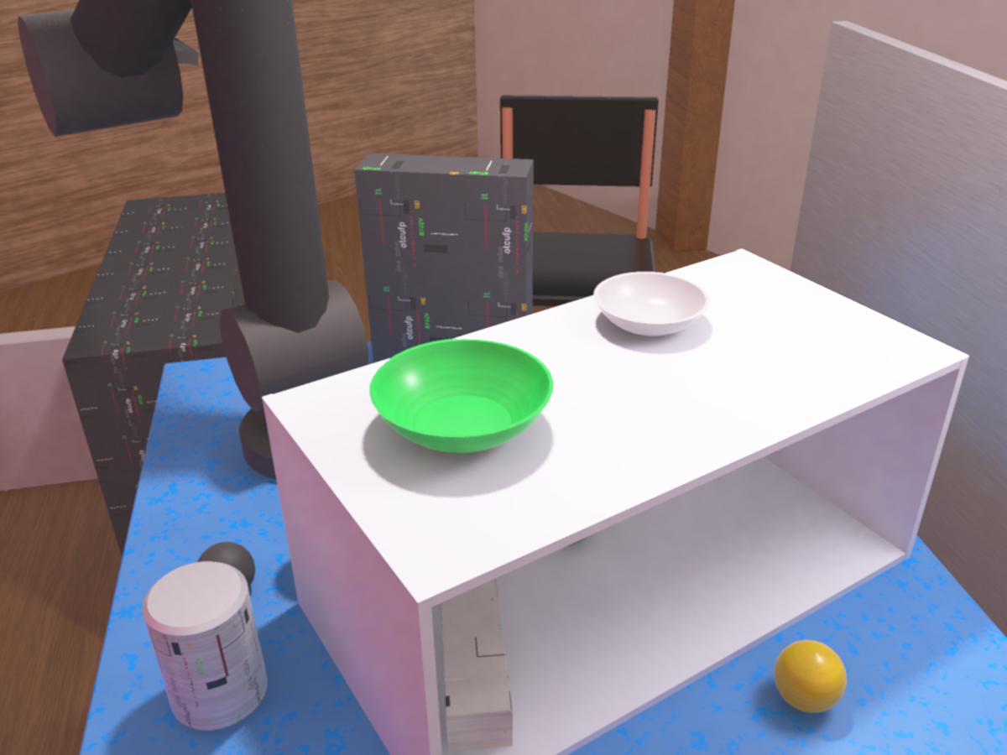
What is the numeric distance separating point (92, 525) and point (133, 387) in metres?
0.910

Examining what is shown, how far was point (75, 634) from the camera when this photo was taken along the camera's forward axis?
1991 millimetres

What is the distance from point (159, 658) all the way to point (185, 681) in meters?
0.025

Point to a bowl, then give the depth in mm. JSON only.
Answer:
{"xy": [651, 302], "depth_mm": 818}

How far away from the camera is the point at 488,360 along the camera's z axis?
0.699 meters

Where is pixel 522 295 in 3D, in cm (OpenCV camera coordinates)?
(2.2, -9.4, 106.1)

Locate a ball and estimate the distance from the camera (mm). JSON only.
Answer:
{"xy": [810, 676], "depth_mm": 684}

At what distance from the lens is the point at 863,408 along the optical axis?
0.690 meters

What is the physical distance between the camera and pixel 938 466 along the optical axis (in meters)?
1.016

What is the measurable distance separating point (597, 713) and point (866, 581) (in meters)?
0.293

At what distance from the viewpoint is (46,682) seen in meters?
1.883

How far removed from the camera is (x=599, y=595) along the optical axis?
0.808 m

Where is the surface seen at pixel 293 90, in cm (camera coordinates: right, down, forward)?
(-18.2, -24.9, 80.2)

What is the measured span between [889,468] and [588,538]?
280 mm

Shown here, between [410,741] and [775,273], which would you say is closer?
[410,741]

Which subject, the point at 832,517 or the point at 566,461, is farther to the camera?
the point at 832,517

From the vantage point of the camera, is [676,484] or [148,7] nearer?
[676,484]

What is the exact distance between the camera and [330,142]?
4.059 m

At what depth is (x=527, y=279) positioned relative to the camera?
1.060 metres
